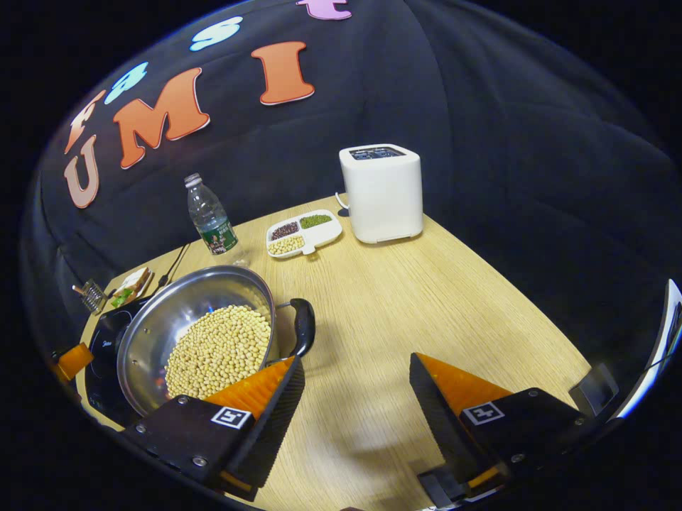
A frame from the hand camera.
Q: I'd like the distance from the camera to the white toaster at [382, 191]. (in inches) No need to be exact.
A: Close to 13 inches.
Q: What distance is the pot at [181, 306] from the camera at, in inches? No need to be exact.
A: Roughly 11 inches from the viewpoint.
Q: distance from camera to the spot at pixel [353, 235], in inches? No need to be exact.
A: Depth: 17 inches.
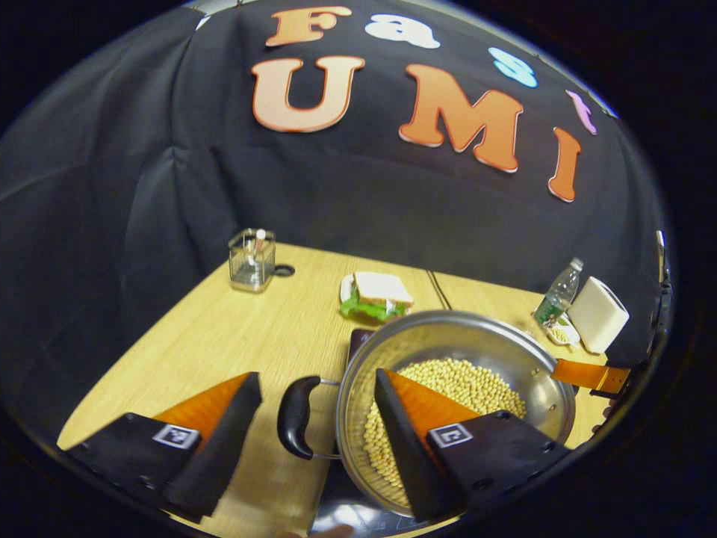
Q: I'd like the distance from the camera to the pot at [458, 388]. (in inches) No need to be exact.
A: Close to 10 inches.
Q: What distance is the spot at pixel [286, 350] from the camera at, in inches? No need to be exact.
A: Roughly 12 inches from the viewpoint.
Q: distance from camera to the sandwich at [378, 296], in inches? No need to be exact.
A: Depth: 17 inches.
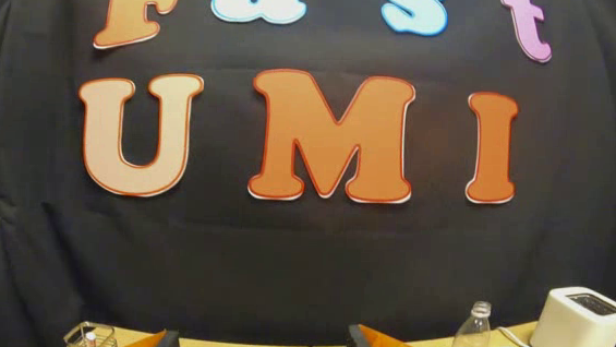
Q: I'd like the distance from the camera to the spot at pixel [472, 44]. (in inches) No need to be exact.
A: Close to 33 inches.
Q: What distance is the spot at pixel [435, 102] from the camera at, in inches? No need to be exact.
A: Roughly 32 inches from the viewpoint.
Q: distance from camera to the spot at pixel [455, 66], in inches? No need to be exact.
A: Depth: 32 inches.
